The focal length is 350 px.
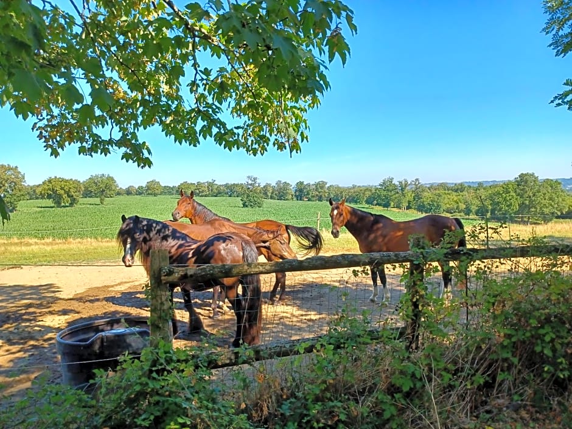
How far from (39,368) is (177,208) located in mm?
5095

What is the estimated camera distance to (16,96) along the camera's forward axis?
3.09m

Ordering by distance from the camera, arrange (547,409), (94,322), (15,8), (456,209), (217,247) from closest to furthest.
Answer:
(15,8), (547,409), (94,322), (217,247), (456,209)

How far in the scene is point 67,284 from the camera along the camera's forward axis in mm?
8609

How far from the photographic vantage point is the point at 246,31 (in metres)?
2.16

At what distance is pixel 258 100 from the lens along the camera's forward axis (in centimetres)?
480

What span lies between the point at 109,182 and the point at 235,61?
4917cm

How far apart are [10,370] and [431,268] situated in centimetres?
477

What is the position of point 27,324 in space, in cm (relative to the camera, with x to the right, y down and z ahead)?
(-427, 181, 577)

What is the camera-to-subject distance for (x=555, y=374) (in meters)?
2.77

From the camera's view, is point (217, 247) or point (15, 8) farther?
point (217, 247)

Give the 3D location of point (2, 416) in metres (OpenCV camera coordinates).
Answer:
(-1.63, 1.16, 2.00)

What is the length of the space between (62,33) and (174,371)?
3598 mm

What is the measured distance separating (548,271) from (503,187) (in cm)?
1137

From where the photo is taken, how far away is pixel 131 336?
307 cm

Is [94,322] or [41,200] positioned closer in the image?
[94,322]

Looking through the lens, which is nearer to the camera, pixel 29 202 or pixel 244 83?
pixel 244 83

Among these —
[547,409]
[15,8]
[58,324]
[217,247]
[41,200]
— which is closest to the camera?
[15,8]

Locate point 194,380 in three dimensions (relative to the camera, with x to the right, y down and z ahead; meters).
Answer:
(-0.61, 1.11, 2.34)

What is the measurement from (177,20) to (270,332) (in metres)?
4.03

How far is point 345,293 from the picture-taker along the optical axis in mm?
2666

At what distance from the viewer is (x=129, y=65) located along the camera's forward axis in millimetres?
4250

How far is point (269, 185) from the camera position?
5703 centimetres
